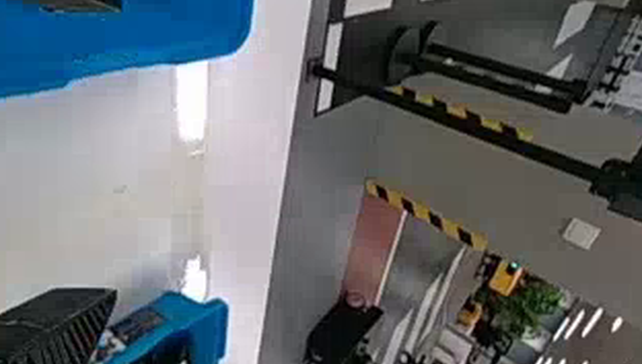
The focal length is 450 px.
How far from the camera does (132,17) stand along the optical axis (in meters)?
0.33

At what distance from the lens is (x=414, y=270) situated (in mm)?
5126

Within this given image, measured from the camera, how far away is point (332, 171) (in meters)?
2.52

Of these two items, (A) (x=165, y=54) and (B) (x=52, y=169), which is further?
(B) (x=52, y=169)

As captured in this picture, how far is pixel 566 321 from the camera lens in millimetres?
9432

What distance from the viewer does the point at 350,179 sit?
2.78 meters

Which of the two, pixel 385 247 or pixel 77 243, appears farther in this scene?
pixel 385 247

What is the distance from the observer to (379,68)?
243.5cm

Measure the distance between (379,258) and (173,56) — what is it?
12.093ft

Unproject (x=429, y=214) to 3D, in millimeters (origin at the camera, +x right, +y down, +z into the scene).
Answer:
(641, 196, 2765)

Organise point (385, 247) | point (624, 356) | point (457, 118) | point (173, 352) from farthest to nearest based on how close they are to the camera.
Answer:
point (624, 356) → point (385, 247) → point (457, 118) → point (173, 352)

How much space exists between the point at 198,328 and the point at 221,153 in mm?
231

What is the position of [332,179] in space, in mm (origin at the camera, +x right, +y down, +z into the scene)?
(57, -14, 2573)

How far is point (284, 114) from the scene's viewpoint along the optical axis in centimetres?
60.2

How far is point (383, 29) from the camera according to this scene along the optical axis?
2.29m

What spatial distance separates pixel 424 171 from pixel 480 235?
18.38 inches

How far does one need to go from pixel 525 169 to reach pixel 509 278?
7.78m

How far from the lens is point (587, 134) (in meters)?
2.38

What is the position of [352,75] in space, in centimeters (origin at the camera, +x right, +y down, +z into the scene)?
(15.4, -53.7, 223.5)

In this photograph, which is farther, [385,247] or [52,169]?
[385,247]

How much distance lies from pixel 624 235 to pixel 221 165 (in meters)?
2.22

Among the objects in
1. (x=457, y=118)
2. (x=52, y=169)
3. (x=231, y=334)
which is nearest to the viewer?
(x=52, y=169)

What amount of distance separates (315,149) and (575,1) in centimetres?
519.5
